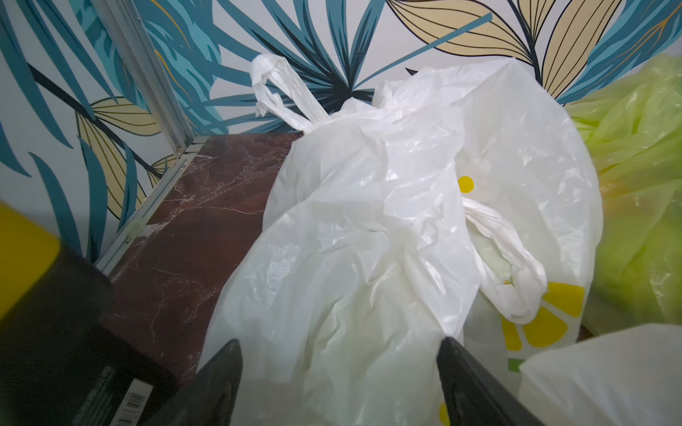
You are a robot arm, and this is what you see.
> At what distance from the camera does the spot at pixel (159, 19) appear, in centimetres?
34.3
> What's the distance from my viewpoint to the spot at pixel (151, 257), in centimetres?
24.7
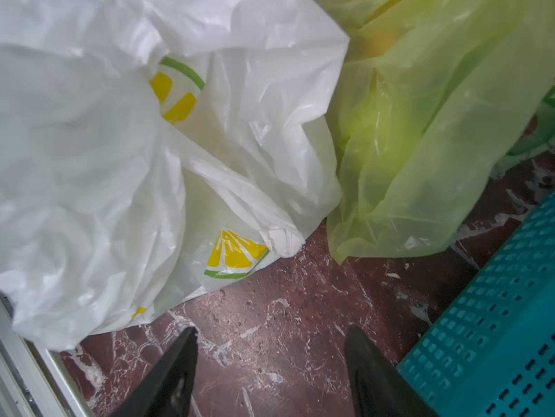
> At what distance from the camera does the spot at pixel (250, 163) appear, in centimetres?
12.4
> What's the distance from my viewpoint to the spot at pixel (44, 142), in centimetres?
5.9
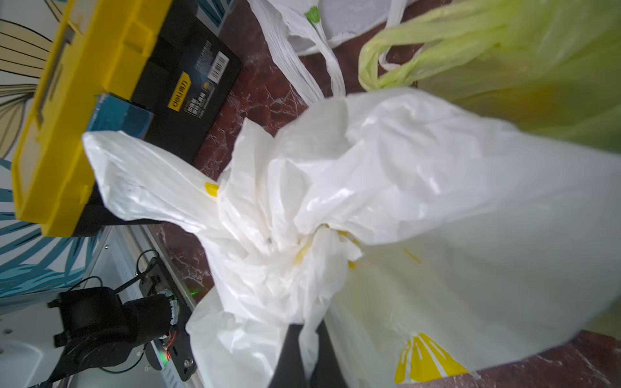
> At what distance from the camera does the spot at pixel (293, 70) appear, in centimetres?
26.0
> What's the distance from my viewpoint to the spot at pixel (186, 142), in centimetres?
37.5
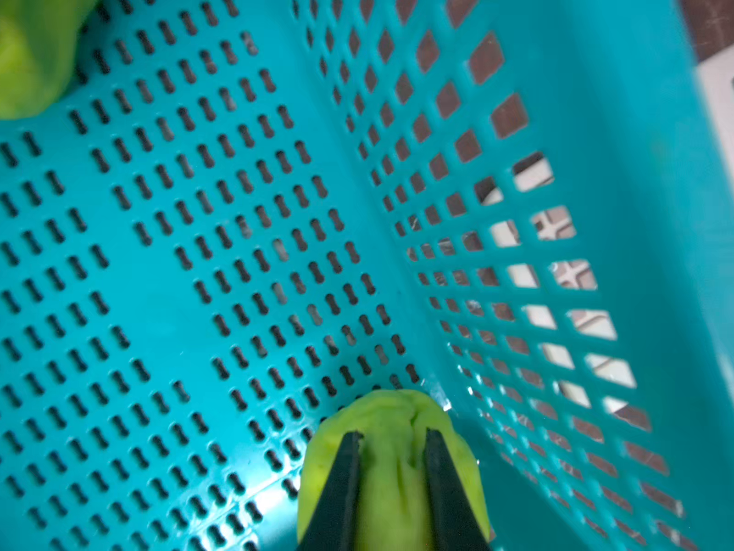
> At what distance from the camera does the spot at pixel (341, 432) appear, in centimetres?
10.5
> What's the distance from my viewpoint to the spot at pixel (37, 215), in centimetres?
13.2
